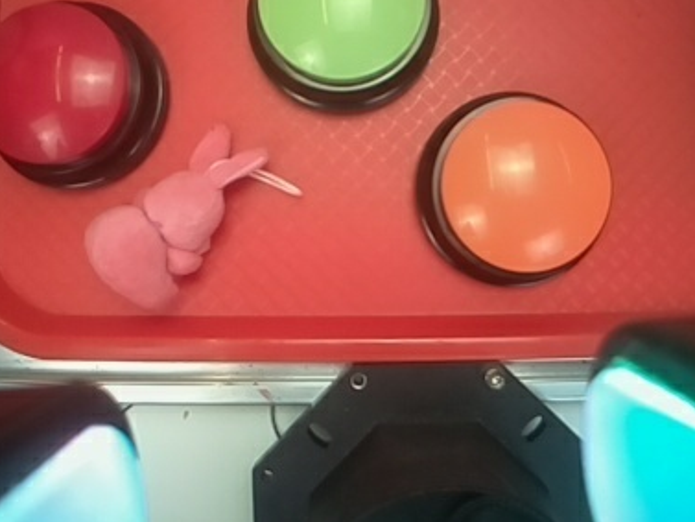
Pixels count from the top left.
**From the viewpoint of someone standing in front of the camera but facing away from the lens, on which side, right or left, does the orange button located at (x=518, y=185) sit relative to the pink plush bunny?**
right

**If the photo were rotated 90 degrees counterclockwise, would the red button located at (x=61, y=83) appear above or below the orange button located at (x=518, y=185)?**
below

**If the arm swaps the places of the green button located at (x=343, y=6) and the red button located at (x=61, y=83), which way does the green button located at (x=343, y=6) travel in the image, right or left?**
left

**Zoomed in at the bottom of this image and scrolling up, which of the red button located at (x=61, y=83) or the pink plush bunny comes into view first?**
the pink plush bunny

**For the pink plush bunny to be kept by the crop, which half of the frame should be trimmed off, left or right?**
right

